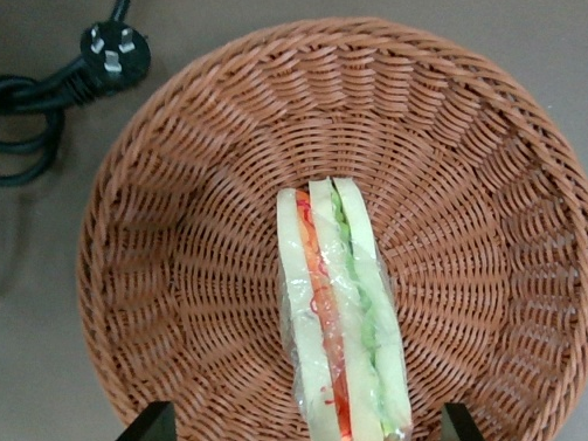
<question>How do I reposition the tool tip sideways and up or down so it's aimed at the sandwich?</question>
<answer>right 1.0 cm and up 1.9 cm</answer>
<question>How do I reposition the tool tip sideways and up or down so it's aimed at the basket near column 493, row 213?
[a] left 10.5 cm and up 6.4 cm
[b] right 10.5 cm and down 6.4 cm
[c] right 10.5 cm and up 6.4 cm
[d] left 10.5 cm and down 6.4 cm</question>
<answer>c</answer>
<question>How far does the camera sit from the basket?
[a] 13.9 cm
[b] 6.9 cm
[c] 28.3 cm
[d] 57.4 cm</question>
<answer>c</answer>
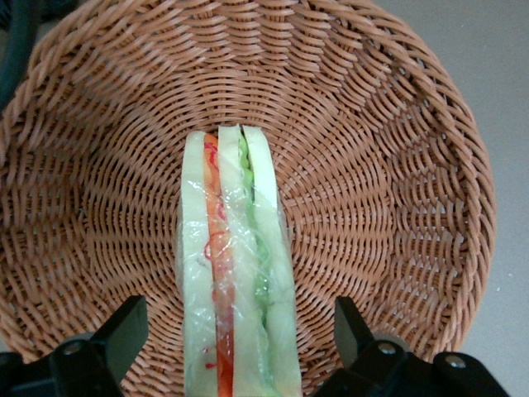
<question>How do I reposition the tool tip sideways and up or down so it's aimed at the sandwich near column 235, row 273?
[a] left 0.1 cm and down 2.5 cm
[b] left 0.1 cm and up 2.5 cm</question>
<answer>b</answer>
<question>How do I reposition the tool tip sideways and up or down so it's aimed at the reddish-brown wicker basket near column 388, row 165?
[a] left 9.5 cm and down 6.8 cm
[b] left 9.5 cm and up 6.8 cm
[c] right 9.5 cm and up 6.8 cm
[d] right 9.5 cm and down 6.8 cm</question>
<answer>c</answer>
<question>How far does the camera sit from the reddish-brown wicker basket near column 388, row 165?
[a] 46.0 cm
[b] 21.7 cm</question>
<answer>b</answer>
